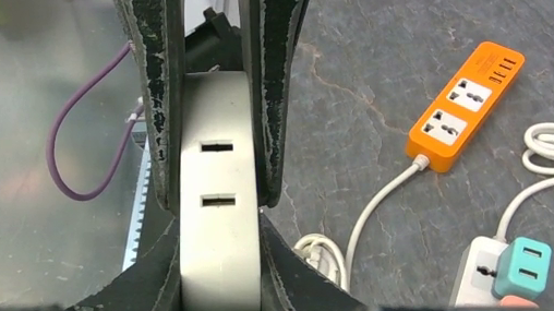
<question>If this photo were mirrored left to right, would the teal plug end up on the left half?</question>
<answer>yes</answer>
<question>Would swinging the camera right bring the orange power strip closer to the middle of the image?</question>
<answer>yes</answer>
